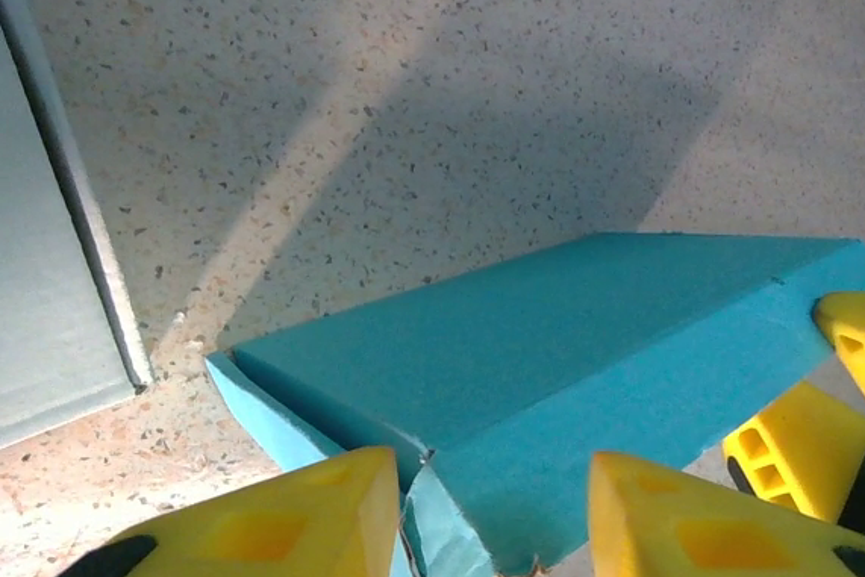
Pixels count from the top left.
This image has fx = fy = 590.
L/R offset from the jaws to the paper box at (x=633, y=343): Right: 3.3 cm
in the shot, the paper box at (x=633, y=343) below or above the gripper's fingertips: Above
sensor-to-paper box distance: 14.0 cm
